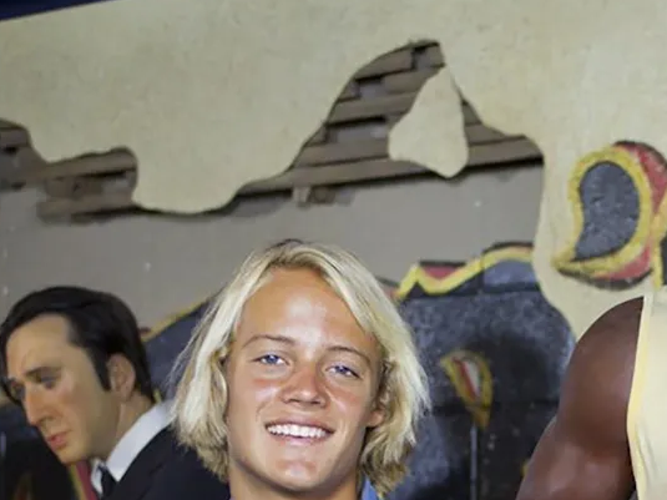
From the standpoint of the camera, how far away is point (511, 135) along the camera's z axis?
3.12m

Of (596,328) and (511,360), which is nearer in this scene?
(596,328)

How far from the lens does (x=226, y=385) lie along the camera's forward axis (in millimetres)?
1716

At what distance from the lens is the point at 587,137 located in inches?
119

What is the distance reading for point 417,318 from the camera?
3265mm

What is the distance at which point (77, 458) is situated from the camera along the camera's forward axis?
324 cm

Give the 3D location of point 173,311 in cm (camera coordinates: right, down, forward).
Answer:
(-34, 13, 361)

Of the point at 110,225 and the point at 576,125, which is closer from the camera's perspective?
the point at 576,125

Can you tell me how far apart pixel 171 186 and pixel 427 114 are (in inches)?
26.0

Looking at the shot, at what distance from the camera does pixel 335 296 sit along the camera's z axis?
1.66 meters

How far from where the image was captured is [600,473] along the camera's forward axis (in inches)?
82.6

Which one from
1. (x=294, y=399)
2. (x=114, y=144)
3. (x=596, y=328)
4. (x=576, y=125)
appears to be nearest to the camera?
(x=294, y=399)

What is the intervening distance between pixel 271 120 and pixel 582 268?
2.54ft

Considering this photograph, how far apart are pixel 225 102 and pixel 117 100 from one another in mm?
301

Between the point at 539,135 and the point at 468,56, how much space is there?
0.22 m

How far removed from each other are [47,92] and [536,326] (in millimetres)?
1349

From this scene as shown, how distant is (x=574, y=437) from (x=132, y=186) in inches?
70.1

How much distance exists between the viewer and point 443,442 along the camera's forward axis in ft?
10.5

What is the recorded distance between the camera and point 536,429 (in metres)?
3.09

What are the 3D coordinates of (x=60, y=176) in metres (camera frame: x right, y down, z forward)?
(-0.61, -0.16, 3.81)

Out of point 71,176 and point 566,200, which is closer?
point 566,200

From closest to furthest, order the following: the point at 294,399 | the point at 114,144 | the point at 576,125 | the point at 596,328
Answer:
the point at 294,399
the point at 596,328
the point at 576,125
the point at 114,144

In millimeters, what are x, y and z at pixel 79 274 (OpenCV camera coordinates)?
(-568, 56, 3795)
